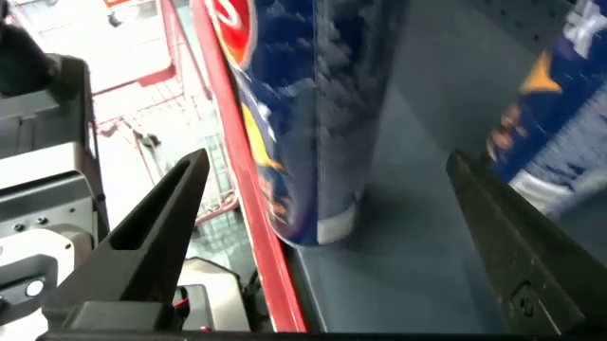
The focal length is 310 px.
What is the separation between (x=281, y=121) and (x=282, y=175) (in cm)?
3.7

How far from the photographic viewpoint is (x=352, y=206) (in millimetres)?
177

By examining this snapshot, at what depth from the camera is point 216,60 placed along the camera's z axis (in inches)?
13.07

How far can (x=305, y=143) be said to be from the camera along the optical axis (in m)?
0.12

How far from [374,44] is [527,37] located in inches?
12.63

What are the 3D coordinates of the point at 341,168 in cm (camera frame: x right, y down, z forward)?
(1.8, -0.1, 13.9)

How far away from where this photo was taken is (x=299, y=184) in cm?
14.7

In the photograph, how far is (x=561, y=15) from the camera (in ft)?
0.93

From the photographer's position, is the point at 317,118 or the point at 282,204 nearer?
the point at 317,118

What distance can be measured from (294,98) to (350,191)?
71 millimetres

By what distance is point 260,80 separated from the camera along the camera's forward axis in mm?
102

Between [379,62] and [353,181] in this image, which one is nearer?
[379,62]

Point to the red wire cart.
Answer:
(174, 43)

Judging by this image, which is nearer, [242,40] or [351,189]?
[242,40]

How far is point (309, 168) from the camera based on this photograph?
0.14m

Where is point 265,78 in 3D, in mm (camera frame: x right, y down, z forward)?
(-12, -30, 100)

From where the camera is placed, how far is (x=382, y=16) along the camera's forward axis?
87mm

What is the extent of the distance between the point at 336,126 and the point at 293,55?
34 mm
